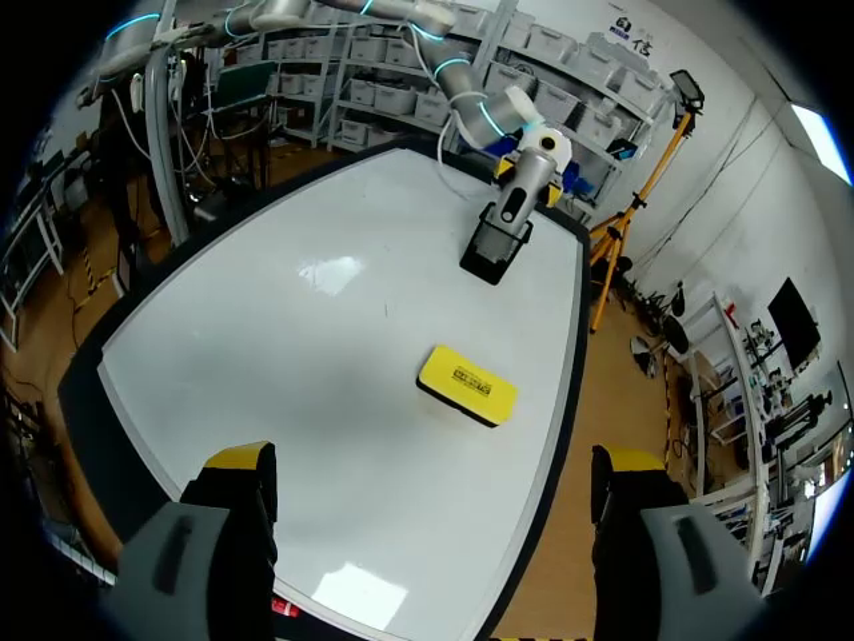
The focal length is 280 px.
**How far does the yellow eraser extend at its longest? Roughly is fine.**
11 cm

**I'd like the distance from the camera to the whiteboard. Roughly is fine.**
30 cm

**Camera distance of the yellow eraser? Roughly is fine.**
30 cm

